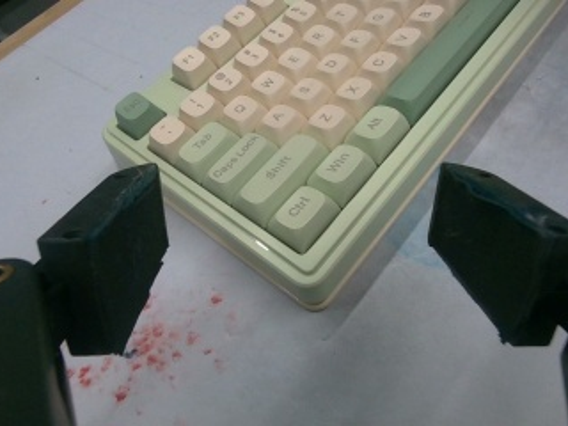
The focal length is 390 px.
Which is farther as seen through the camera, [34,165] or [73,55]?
[73,55]

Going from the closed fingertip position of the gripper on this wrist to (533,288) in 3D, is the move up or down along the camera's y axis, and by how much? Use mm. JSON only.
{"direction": "down", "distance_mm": 19}

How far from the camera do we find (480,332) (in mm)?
129

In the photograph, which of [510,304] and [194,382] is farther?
[194,382]

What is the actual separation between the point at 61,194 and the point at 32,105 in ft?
0.363

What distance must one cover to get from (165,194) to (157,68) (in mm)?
134

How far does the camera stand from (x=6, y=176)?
0.794 ft

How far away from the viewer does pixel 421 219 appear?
0.156 m

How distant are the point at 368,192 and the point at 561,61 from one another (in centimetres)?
12.5

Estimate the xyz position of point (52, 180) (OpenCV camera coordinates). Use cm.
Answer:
(-13.9, -2.0, 22.9)

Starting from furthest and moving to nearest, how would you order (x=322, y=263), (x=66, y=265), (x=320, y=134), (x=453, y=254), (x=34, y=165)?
(x=34, y=165) → (x=320, y=134) → (x=322, y=263) → (x=453, y=254) → (x=66, y=265)

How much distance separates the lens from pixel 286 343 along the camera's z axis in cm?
14.2

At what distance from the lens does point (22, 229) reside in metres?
0.211

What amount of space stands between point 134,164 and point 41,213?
0.077m

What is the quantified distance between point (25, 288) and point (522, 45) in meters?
0.213

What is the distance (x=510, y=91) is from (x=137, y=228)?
0.582 feet

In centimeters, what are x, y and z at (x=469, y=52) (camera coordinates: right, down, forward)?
(8.1, -7.0, 16.8)

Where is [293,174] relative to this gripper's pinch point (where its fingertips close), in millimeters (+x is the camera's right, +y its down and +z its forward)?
(0, -10, 39)

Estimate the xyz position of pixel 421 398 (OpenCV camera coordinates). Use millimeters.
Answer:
(44, 59, 122)

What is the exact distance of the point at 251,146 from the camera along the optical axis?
15.9 centimetres

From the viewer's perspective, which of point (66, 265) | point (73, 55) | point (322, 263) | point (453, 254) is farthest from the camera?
point (73, 55)

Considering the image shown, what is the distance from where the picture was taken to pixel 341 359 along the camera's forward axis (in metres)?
0.134

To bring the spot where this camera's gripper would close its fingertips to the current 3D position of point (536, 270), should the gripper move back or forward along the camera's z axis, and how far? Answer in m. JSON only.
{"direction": "back", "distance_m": 0.035}

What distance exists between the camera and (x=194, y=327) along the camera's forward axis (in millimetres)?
154

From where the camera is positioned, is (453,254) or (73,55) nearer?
(453,254)

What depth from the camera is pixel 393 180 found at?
146mm

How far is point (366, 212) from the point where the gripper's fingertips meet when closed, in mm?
43
